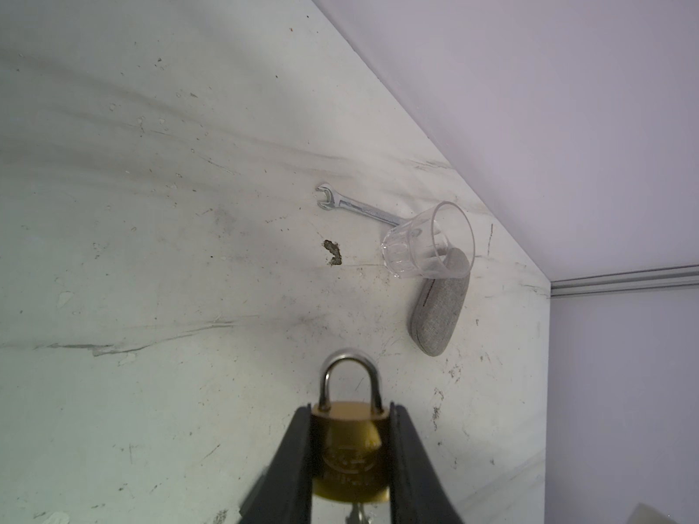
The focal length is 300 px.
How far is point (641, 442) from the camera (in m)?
0.527
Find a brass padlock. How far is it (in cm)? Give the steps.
Position in the image: (349, 424)
Endpoints: (312, 425), (388, 425)
Apparent size = 388 - 312 = 76 px
True size ≈ 2.2 cm
Distance from the camera = focal length * true size / apparent size = 300 * 2.2 / 76 = 8.7 cm
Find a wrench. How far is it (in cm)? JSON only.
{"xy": [337, 201], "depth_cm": 35.3}
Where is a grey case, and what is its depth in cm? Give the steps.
Position in the image: (439, 304)
Endpoints: (416, 302), (458, 317)
Apparent size = sqrt((458 - 416)^2 + (317 - 302)^2) = 45 px
True size ≈ 6.1 cm
Distance from the camera = focal length * true size / apparent size = 300 * 6.1 / 45 = 40.7 cm
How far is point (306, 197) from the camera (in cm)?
33.2
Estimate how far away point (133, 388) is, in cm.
21.4
